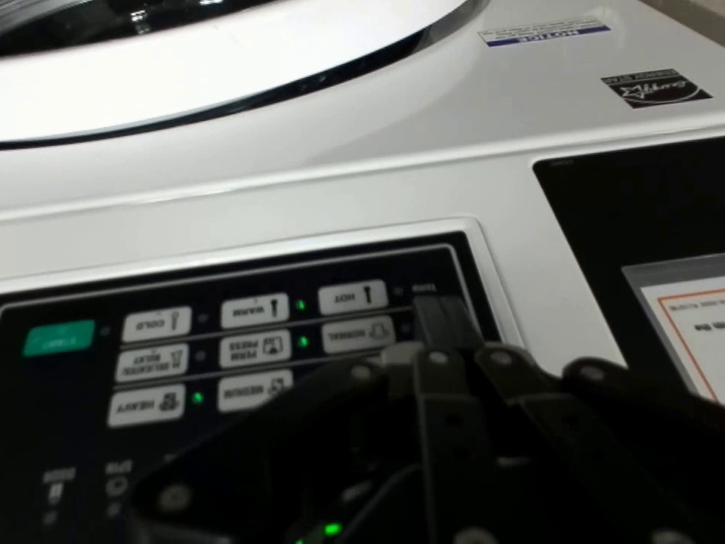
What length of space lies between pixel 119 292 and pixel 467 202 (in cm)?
13.7

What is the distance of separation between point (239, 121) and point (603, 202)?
182 millimetres

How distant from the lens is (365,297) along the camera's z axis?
192mm

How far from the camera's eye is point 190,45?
0.278 m

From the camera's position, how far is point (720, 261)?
195 mm

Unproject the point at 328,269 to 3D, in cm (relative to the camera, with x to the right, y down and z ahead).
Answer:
(-1.3, -0.1, 20.1)

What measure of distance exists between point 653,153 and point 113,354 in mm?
224

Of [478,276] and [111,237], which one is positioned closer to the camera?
[478,276]

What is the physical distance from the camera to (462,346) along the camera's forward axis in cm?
13.9

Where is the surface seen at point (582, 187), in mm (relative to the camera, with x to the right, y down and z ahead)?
(87, -34, 225)

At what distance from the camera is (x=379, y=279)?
19.7 centimetres

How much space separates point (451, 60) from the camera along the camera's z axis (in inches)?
12.87

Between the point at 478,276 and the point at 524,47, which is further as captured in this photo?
the point at 524,47

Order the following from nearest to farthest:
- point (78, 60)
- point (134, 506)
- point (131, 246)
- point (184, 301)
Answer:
point (134, 506) → point (184, 301) → point (131, 246) → point (78, 60)

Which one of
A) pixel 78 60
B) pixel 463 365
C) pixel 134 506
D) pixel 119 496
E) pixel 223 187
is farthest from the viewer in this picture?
pixel 78 60

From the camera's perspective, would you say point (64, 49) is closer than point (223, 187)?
No

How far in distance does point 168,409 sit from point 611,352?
0.449 feet

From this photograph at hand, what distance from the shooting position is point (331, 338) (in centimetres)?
18.1

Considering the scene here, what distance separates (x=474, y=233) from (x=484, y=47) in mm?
179

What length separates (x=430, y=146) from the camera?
0.825 ft

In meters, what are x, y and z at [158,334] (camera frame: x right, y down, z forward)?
(-0.070, 0.021, 0.186)

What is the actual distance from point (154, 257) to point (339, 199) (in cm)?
7.7

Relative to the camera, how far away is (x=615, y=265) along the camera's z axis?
0.196 meters
